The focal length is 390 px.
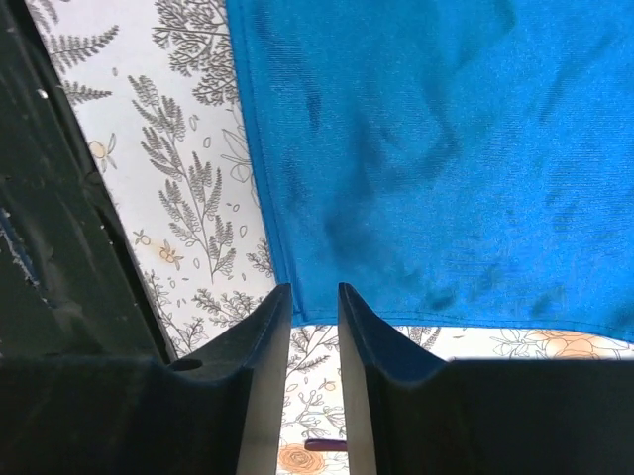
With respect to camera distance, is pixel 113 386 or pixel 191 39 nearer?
pixel 113 386

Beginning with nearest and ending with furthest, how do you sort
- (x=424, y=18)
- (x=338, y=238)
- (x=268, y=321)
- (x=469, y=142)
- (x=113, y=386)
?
(x=113, y=386) < (x=268, y=321) < (x=424, y=18) < (x=469, y=142) < (x=338, y=238)

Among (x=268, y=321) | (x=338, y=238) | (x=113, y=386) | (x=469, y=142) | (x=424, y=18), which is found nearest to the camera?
(x=113, y=386)

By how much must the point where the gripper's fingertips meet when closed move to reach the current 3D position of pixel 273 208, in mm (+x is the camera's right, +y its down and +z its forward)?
(-20, -35, 41)

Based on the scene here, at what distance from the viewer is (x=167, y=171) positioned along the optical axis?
191 millimetres

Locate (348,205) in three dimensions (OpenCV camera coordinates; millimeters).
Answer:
(15, -17, 185)

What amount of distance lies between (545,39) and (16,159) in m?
0.250

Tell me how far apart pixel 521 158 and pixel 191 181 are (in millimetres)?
151

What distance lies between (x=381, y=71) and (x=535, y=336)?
162 mm

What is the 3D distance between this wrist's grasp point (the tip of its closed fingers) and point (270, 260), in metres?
0.065

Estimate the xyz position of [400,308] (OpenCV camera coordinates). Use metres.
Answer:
(0.045, 0.036, 0.210)

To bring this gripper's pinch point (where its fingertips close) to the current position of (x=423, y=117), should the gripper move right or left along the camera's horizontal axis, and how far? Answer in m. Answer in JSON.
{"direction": "right", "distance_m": 0.045}

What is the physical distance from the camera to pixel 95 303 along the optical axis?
24.7 centimetres

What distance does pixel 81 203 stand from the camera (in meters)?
0.211

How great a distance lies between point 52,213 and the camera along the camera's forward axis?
0.708ft

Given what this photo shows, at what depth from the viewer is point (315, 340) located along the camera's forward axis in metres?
0.234

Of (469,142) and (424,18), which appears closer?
(424,18)

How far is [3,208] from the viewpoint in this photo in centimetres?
21.7

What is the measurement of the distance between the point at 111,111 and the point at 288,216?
9.6 cm

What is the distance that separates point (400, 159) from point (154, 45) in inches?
4.56

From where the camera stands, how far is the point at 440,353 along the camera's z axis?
22.6 centimetres

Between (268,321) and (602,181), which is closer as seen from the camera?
(268,321)

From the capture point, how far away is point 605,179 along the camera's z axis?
0.161m

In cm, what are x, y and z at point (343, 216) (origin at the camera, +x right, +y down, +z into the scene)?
(1.2, -1.2, 18.8)

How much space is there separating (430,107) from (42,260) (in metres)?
0.236

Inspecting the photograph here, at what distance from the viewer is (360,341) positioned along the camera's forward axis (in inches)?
3.46

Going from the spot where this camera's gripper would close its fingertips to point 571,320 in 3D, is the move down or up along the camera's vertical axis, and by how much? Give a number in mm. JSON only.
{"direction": "down", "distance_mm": 21}
